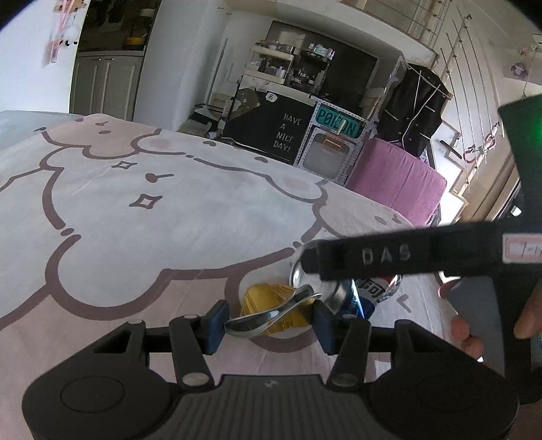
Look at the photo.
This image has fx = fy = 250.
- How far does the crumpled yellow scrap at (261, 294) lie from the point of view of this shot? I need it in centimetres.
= 14.7
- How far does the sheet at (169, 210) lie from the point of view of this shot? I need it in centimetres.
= 24.8
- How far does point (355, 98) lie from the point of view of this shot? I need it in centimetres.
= 179.7
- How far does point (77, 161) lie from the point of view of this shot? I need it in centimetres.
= 25.9
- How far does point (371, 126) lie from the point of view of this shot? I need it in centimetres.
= 157.5
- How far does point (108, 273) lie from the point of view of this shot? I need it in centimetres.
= 16.5
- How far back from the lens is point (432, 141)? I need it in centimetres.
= 153.8
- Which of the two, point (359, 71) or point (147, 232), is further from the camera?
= point (359, 71)
